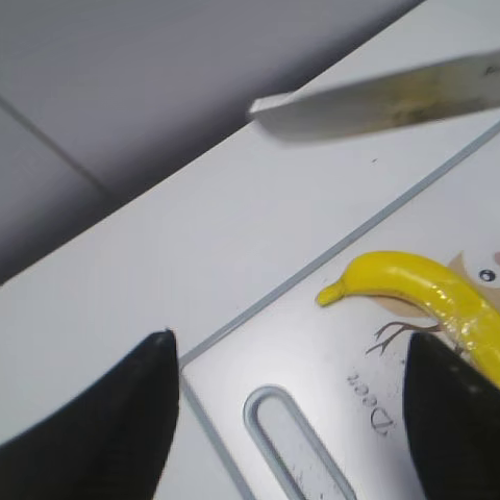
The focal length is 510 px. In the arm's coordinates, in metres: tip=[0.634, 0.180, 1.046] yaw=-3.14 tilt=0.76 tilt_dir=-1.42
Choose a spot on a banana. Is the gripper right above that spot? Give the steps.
Banana: at (414, 278)
Spot straight below the gripper: (336, 424)
Error right in the picture ≈ 0.059 m
Error up in the picture ≈ 0.095 m
Picture right, in the arm's axes = (cos(yaw), sin(yaw)) = (cos(-3.14), sin(-3.14)) = (-1.000, -0.002)
Picture up, in the arm's axes = (-sin(yaw), cos(yaw)) = (0.002, -1.000)
Move = error right × picture right + error up × picture up = 0.059 × (-1.000, -0.002) + 0.095 × (0.002, -1.000) = (-0.059, -0.095) m
Goal = tip + move = (0.634, 0.180) + (-0.059, -0.095) = (0.575, 0.085) m
Distance to move = √((-0.059)² + (-0.095)²) = 0.112 m
Lined up (within 0.02 m)? 0.112 ≥ 0.02, so no
